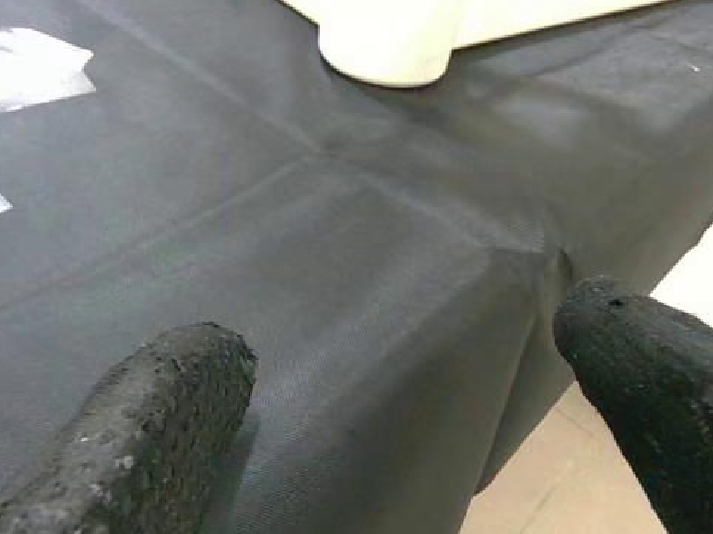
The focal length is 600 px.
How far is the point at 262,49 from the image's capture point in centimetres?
24.5

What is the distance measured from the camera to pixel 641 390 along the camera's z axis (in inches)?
2.96

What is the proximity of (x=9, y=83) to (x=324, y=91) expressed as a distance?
0.350 ft

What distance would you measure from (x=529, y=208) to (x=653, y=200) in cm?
7.2

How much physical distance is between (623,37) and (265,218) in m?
0.25

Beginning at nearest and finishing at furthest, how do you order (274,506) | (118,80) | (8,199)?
(274,506)
(8,199)
(118,80)

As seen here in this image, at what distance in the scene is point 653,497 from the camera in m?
0.08

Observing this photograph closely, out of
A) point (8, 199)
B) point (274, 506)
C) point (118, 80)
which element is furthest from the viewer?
point (118, 80)

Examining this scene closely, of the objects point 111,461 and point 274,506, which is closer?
point 111,461

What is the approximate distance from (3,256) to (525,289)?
0.14 metres

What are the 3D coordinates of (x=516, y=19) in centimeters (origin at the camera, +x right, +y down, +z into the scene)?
(7.7, -11.9, 28.3)

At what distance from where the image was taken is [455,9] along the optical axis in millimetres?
232

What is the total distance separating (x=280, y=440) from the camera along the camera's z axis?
0.12 metres

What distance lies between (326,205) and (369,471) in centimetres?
8.1

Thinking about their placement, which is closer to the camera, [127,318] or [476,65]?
[127,318]

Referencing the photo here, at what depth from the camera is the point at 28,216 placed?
15.8 cm

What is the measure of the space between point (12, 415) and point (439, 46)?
0.635ft

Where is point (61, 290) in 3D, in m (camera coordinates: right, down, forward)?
(-0.069, 0.006, 0.141)

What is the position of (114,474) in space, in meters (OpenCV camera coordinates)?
(-0.025, 0.021, 0.061)

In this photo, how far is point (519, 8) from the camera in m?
0.28

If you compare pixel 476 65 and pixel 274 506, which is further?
pixel 476 65

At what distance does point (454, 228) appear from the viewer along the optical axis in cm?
18.0

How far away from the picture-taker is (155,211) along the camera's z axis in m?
0.17
